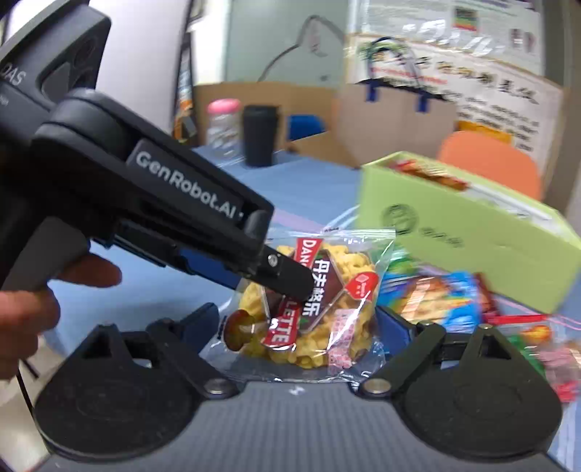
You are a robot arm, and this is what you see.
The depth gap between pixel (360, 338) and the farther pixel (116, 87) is 41.7 cm.
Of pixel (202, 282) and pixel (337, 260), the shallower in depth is pixel (337, 260).
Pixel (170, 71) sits 64.9 cm from the camera.
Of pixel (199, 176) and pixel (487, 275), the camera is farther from pixel (487, 275).
